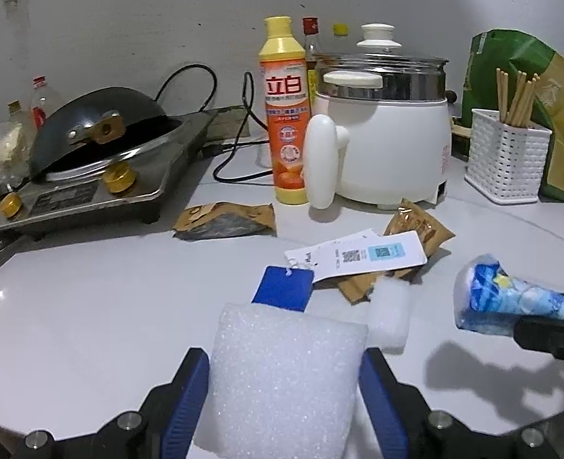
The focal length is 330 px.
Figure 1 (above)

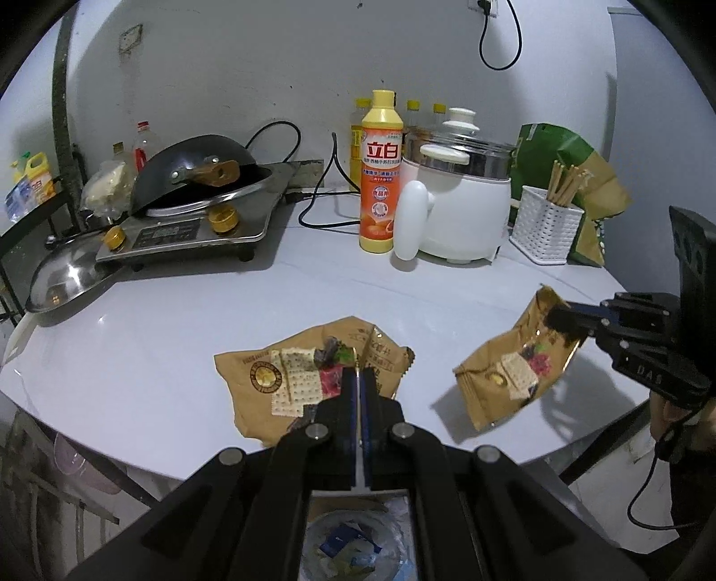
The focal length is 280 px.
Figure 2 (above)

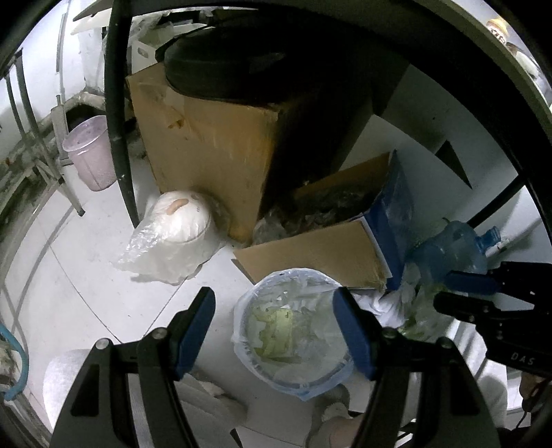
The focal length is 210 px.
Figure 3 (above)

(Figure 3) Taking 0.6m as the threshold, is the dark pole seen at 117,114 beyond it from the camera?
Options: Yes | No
No
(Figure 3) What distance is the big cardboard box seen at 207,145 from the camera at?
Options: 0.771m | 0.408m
0.408m
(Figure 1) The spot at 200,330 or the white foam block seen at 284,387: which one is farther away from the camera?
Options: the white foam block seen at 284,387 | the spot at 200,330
the spot at 200,330
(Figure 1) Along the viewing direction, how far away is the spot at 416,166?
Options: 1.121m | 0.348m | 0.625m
0.348m
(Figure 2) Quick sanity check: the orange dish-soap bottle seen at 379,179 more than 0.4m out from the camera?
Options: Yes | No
No
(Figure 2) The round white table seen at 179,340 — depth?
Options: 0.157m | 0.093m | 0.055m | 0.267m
0.267m
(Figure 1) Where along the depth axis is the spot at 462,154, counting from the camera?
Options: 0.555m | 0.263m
0.555m
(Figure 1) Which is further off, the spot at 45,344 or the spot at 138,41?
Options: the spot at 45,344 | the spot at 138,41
the spot at 138,41
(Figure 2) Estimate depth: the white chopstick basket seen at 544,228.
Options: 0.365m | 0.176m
0.365m
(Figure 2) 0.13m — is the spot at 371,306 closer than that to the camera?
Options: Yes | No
No
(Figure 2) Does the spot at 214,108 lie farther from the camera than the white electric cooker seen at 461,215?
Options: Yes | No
Yes
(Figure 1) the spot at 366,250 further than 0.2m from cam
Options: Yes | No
Yes
